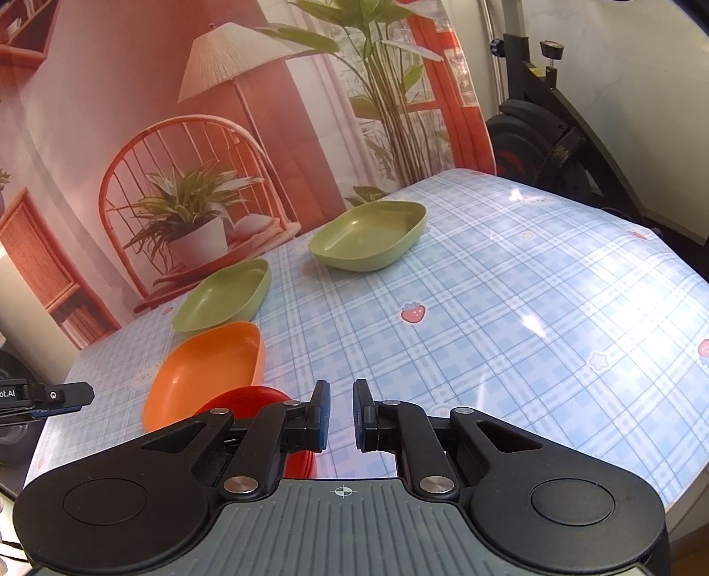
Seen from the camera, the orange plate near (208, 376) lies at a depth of 13 in.
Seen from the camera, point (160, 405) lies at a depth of 12 in.
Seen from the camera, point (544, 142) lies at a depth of 25 in.
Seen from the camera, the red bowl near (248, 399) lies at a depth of 8 in.
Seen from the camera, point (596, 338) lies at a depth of 9 in.
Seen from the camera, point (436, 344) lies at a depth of 11 in.
